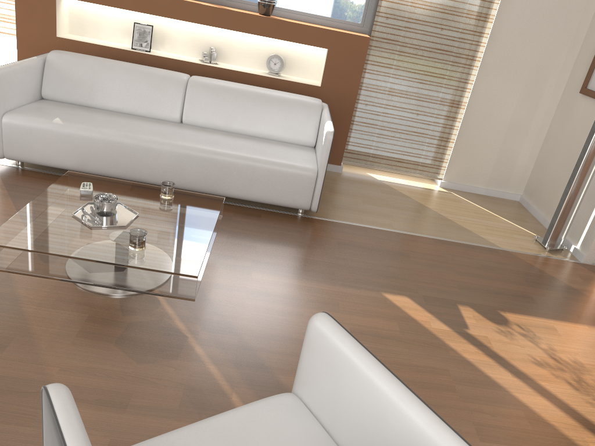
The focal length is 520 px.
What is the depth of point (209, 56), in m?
4.429
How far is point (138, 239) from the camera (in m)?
2.267
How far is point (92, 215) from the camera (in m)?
2.462
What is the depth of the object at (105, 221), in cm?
253.8
